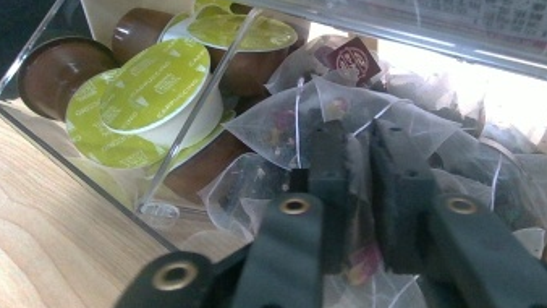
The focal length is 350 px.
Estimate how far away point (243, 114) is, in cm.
14.9
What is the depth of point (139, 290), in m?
0.05
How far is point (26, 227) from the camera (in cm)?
21.9
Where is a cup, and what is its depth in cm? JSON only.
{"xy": [70, 59], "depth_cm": 18.9}
